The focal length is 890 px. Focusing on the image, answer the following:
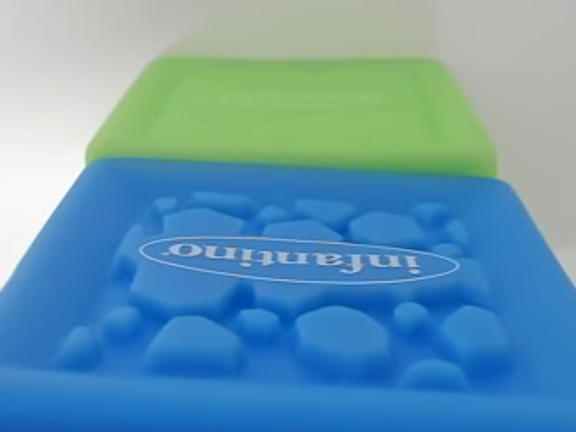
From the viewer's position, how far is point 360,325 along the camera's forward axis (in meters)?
0.075

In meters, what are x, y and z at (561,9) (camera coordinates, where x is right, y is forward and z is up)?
(0.049, 0.158, 0.037)

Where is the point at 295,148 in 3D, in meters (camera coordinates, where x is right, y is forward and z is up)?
(0.001, 0.116, 0.009)

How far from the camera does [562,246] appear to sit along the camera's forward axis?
0.174 m

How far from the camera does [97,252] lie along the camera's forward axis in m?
0.087

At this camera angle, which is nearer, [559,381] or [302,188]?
[559,381]

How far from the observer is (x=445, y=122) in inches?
4.99

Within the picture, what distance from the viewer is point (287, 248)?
0.088 m

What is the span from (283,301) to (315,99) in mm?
65

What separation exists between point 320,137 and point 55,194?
0.240 ft

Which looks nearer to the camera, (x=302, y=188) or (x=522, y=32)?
(x=302, y=188)

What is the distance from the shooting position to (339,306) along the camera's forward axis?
81mm

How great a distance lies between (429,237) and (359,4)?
0.072 meters

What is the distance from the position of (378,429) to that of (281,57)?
10.5 cm

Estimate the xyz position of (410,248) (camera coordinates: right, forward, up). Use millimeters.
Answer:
(13, 94, -3)

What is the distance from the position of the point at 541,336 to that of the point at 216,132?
5.6cm

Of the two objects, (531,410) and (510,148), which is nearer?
(531,410)

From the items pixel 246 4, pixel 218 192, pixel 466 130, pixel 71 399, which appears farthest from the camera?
pixel 246 4

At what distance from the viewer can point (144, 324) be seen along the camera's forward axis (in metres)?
0.077

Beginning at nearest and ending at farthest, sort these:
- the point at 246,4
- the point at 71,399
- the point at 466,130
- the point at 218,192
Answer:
the point at 71,399, the point at 218,192, the point at 466,130, the point at 246,4

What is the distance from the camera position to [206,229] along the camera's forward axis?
0.092 metres

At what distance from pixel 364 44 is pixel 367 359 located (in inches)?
3.89

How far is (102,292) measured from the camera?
0.081 meters
